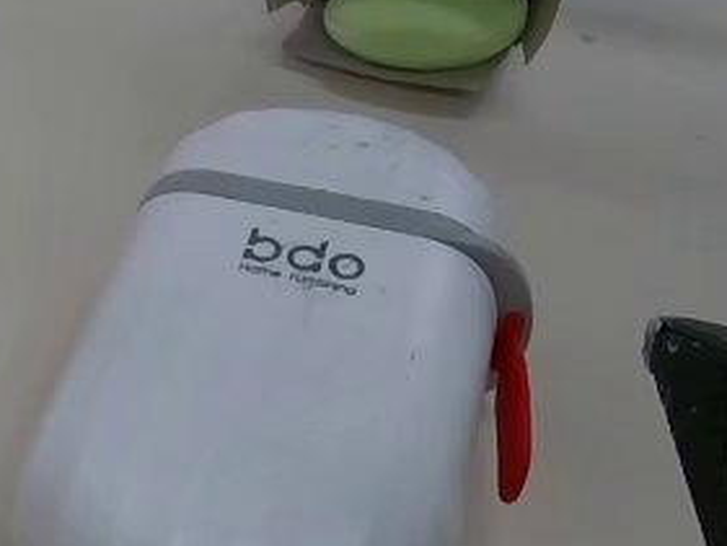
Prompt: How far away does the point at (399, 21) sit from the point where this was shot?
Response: About 10.1 inches from the camera.

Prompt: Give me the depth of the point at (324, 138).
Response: I'd estimate 7.2 inches.

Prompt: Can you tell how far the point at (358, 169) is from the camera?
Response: 7.0 inches or so.

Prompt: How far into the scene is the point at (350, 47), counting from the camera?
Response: 10.3 inches.

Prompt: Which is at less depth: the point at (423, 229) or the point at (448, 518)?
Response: The point at (448, 518), I think.

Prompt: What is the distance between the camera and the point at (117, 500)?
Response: The point at (117, 500) sits about 4.7 inches away.

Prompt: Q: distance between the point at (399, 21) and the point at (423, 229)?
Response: It's about 4.1 inches.

